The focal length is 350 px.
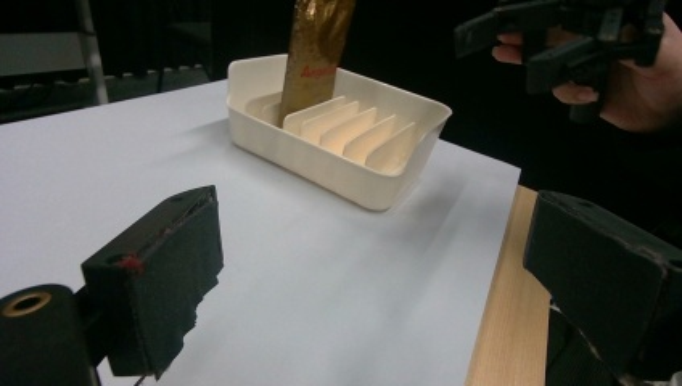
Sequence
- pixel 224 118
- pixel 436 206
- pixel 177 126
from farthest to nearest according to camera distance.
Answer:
pixel 224 118, pixel 177 126, pixel 436 206

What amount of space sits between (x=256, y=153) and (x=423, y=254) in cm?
21.8

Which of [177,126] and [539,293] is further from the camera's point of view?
[177,126]

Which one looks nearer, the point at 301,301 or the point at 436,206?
the point at 301,301

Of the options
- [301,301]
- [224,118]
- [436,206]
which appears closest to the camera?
[301,301]

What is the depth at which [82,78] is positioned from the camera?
1.992m

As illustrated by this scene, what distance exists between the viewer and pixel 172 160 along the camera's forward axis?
0.372 meters

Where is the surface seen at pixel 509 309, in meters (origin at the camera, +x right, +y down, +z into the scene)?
(0.150, 0.104, 0.310)

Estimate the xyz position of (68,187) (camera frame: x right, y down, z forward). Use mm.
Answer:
(-241, -5, 306)

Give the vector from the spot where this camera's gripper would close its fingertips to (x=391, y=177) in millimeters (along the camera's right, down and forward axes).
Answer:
(38, -22, 214)

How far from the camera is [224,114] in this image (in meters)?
0.491

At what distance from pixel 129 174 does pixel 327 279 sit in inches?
8.72

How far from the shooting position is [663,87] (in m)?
0.265

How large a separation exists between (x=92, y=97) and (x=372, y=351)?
222.4cm

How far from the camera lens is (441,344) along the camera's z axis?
243mm

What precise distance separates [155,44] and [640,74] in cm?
263.3

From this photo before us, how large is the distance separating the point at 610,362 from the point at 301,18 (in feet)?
1.139

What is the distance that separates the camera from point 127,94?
2.040 meters

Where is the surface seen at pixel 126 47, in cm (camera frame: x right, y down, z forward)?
(-133.4, -90.7, 215.0)

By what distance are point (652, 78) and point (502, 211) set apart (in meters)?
0.191

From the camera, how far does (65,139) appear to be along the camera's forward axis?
0.367 metres

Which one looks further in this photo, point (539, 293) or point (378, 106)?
point (378, 106)

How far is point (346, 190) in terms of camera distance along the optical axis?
1.165 feet

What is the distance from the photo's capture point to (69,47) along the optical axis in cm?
148.7

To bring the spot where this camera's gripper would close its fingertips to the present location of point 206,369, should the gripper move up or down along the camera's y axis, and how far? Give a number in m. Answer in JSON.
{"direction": "down", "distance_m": 0.094}

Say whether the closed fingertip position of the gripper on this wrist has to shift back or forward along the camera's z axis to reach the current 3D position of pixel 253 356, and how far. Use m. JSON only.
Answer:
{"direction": "forward", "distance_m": 0.098}

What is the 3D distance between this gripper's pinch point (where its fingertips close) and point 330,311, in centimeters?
15.7
